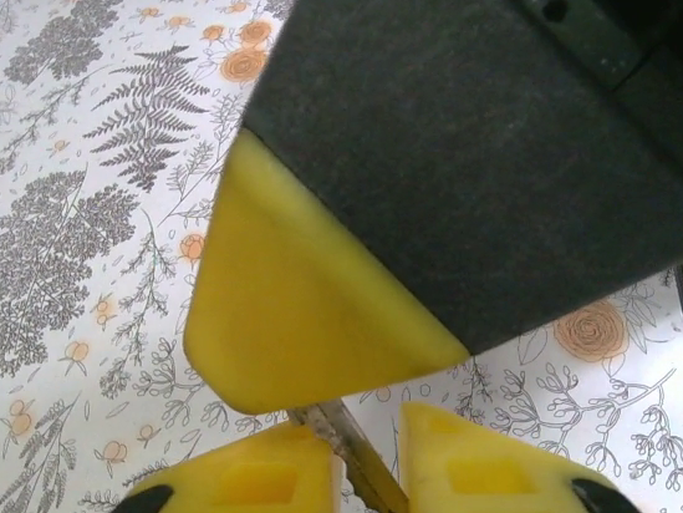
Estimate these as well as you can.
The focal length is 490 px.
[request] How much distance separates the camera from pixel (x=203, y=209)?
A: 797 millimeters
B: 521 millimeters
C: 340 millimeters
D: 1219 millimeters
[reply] C
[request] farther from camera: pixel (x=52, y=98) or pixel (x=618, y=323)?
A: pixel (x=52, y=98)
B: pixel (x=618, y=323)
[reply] A
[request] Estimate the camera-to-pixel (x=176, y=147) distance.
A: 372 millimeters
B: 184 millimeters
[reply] A
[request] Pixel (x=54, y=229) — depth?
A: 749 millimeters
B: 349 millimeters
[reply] B
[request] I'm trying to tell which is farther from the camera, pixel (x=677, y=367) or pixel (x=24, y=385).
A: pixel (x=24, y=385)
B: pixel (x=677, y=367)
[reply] A
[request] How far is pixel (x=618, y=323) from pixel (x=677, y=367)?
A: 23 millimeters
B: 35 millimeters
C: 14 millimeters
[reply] B
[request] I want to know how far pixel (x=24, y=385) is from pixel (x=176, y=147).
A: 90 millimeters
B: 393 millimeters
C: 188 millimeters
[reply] C
